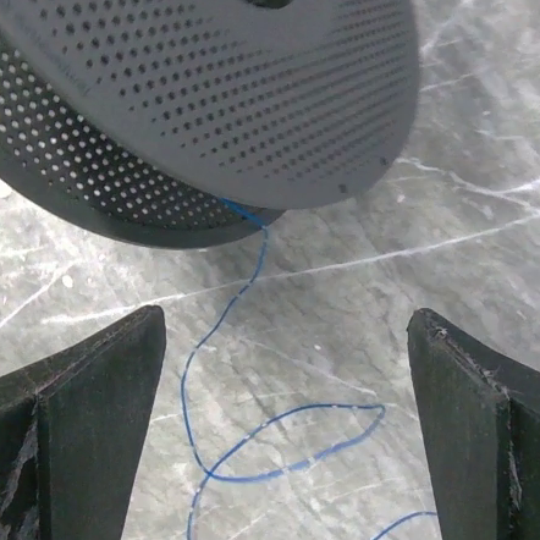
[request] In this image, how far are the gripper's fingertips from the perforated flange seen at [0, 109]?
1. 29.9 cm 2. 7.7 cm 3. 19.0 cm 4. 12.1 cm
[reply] 4.
